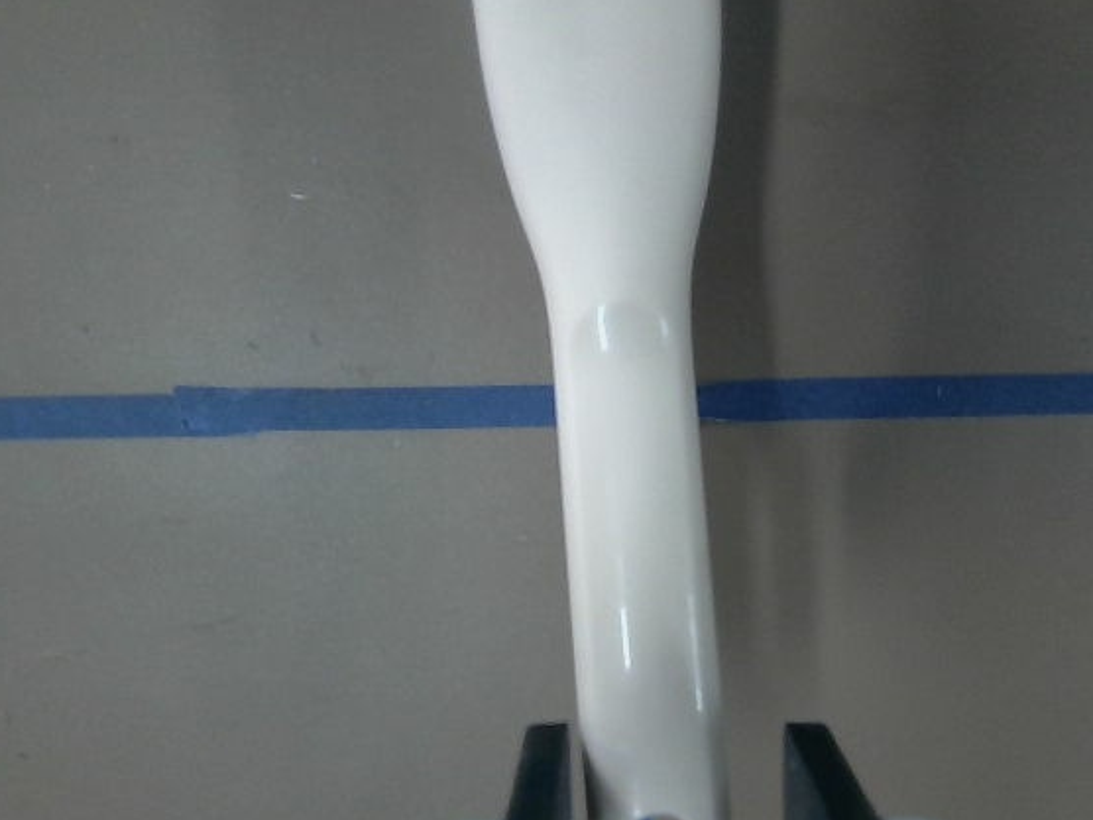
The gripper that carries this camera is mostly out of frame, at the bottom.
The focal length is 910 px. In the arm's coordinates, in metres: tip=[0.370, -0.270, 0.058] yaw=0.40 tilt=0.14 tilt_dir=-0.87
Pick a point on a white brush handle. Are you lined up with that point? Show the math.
White brush handle: pixel (598, 63)
Spot straight below the gripper: (678, 783)
Error right in the image ≈ -0.011 m
Error up in the image ≈ 0.122 m
Image right, in the arm's axes = (cos(yaw), sin(yaw)) = (cos(0.40), sin(0.40)) = (0.921, 0.389)
Image up, in the arm's axes = (-sin(yaw), cos(yaw)) = (-0.389, 0.921)
Move = error right · image right + error up · image up = -0.011 · (0.921, 0.389) + 0.122 · (-0.389, 0.921) = (-0.058, 0.108) m
Goal = tip + move = (0.370, -0.270) + (-0.058, 0.108) = (0.312, -0.162) m
Length of the move = √((-0.058)² + 0.108²) = 0.123 m
Lined up (within 0.02 m)? 0.123 ≥ 0.02, so no
